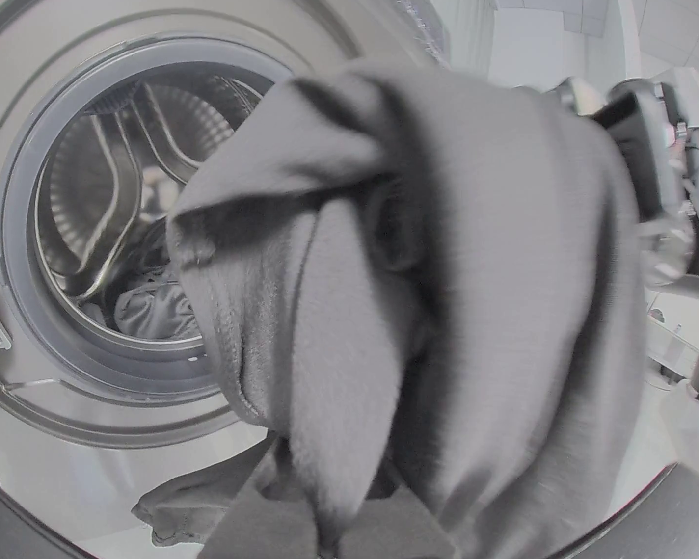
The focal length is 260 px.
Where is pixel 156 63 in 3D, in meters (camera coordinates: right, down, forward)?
(-0.111, -0.130, 0.094)

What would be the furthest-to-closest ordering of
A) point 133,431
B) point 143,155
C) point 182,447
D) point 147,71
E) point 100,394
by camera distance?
point 143,155
point 182,447
point 133,431
point 100,394
point 147,71

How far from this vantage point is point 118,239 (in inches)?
12.31

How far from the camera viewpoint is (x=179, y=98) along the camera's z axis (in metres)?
0.31

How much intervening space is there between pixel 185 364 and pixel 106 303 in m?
0.26

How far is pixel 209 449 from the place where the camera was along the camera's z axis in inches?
10.67

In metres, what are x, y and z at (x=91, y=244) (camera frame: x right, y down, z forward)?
(-0.416, -0.054, 0.287)

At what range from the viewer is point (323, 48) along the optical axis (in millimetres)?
173

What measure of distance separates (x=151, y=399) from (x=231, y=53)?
0.30m

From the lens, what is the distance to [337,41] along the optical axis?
0.580 feet

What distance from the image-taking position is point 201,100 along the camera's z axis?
339 millimetres

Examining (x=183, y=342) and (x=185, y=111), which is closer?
(x=183, y=342)

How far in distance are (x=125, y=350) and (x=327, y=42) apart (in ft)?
1.19

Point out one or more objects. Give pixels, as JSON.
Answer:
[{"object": "garment", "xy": [438, 305]}]

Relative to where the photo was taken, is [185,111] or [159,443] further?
[185,111]

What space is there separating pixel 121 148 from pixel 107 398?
351mm

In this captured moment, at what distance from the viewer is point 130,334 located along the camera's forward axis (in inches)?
10.59

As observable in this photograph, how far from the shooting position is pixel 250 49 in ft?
0.43
